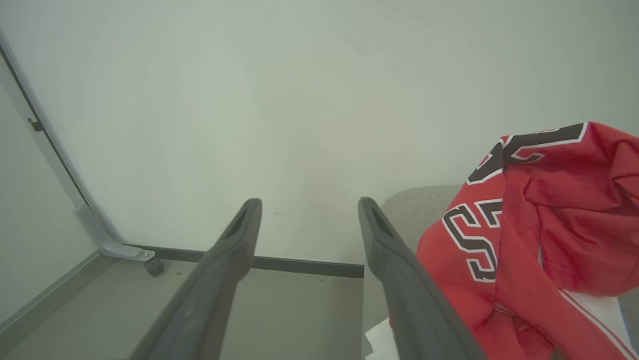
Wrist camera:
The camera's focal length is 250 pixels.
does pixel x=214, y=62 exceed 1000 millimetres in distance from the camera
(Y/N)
N.
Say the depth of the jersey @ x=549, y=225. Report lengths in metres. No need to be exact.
Approximately 0.19 metres.
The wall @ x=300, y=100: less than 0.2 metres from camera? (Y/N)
N.
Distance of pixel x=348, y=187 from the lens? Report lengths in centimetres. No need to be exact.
Approximately 57 centimetres.
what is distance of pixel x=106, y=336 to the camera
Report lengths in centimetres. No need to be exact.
Approximately 61 centimetres.
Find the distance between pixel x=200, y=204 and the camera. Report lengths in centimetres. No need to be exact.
Approximately 69 centimetres.
